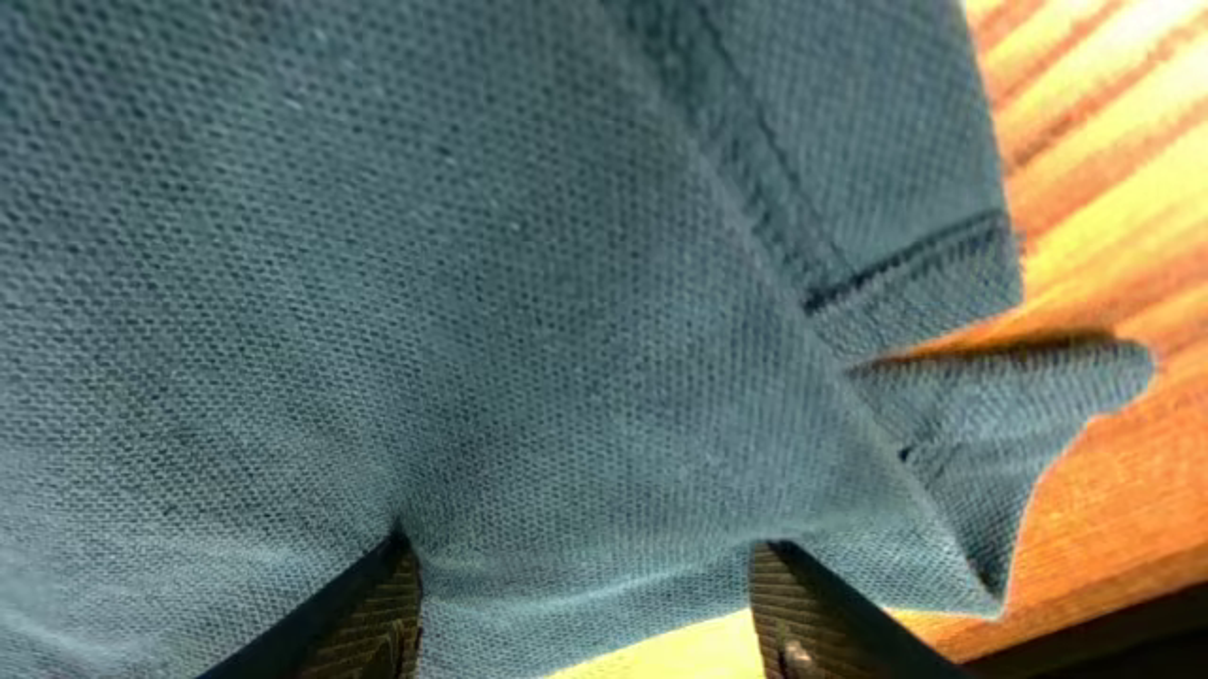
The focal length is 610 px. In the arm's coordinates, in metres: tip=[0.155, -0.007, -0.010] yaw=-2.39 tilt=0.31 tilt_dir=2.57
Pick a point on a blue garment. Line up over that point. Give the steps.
Blue garment: at (472, 264)
Going straight down, the gripper lands at: (597, 561)
Gap right in the picture ≈ -0.012 m
Gap up in the picture ≈ 0.056 m
Picture right, in the arm's axes = (cos(yaw), sin(yaw)) = (cos(-2.39), sin(-2.39)) = (-0.731, -0.683)
Picture up, in the arm's axes = (-sin(yaw), cos(yaw)) = (0.683, -0.731)
Move = gap right · picture right + gap up · picture up = -0.012 · (-0.731, -0.683) + 0.056 · (0.683, -0.731) = (0.047, -0.033) m
New position = tip + move = (0.155, -0.007) + (0.047, -0.033) = (0.202, -0.040) m
Length of the move = √(0.047² + (-0.033)²) = 0.057 m
Already lined up (within 0.02 m)? 0.057 ≥ 0.02, so no
